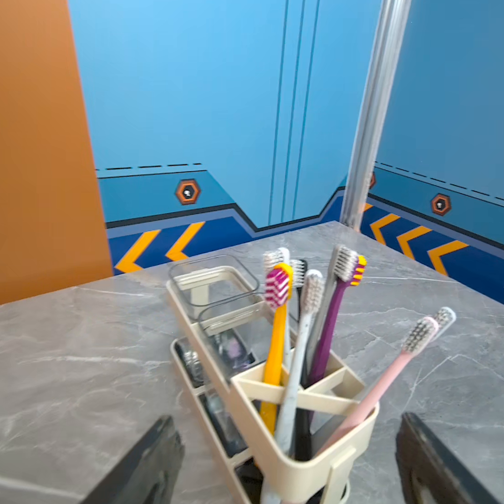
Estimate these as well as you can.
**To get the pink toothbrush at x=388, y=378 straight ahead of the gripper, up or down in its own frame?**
Move down.

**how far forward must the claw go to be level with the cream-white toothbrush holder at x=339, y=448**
That'd be 2.0 inches.

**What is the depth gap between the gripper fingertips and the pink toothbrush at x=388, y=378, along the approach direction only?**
I'd say 2.8 inches.

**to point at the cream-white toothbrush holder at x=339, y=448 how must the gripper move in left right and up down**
Jog 1.1 inches right and 3.4 inches down.

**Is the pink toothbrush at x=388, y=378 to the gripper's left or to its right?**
My answer: right.

